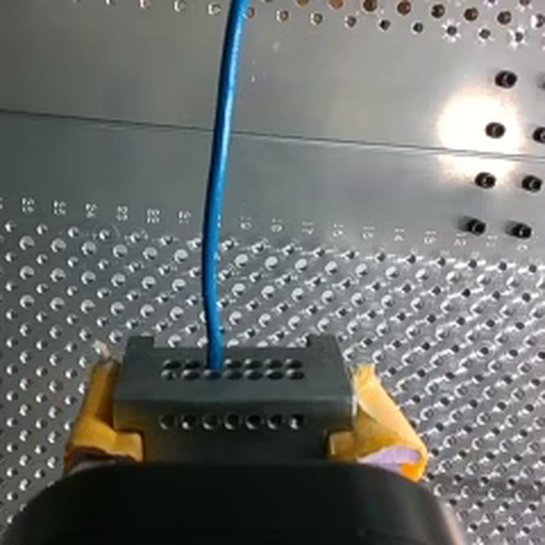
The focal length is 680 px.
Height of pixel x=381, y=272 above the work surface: 0.000 m
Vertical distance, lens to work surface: 0.433 m
